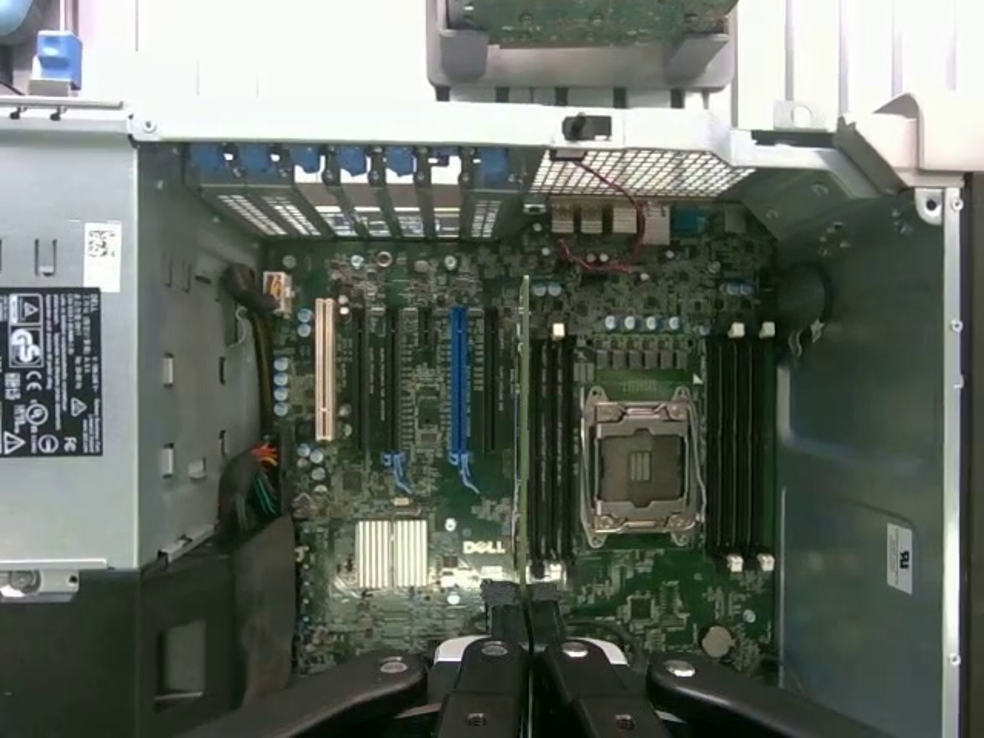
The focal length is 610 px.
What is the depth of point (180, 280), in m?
0.27
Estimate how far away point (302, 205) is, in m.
0.30
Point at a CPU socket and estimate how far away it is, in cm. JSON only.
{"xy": [640, 475], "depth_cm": 38.7}
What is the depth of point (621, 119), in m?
0.24
